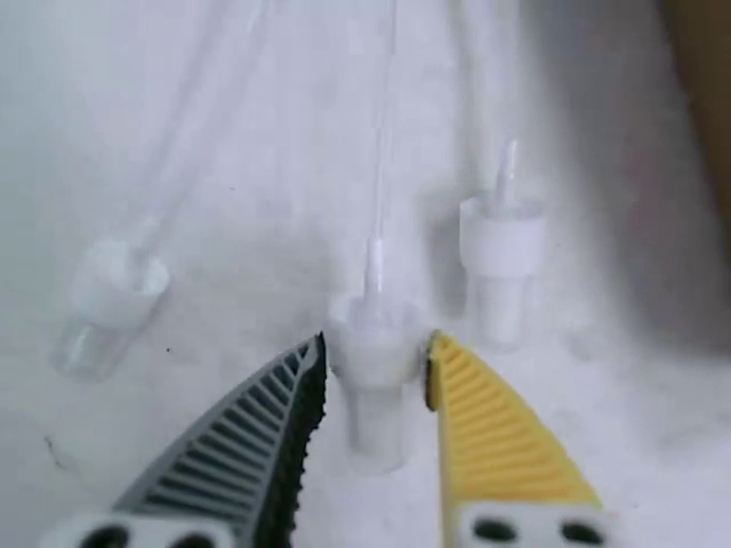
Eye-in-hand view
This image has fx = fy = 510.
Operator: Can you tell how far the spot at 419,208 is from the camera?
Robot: Roughly 152 millimeters.
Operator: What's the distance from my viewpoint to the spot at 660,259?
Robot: Roughly 155 millimeters.
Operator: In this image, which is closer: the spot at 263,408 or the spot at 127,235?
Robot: The spot at 263,408.
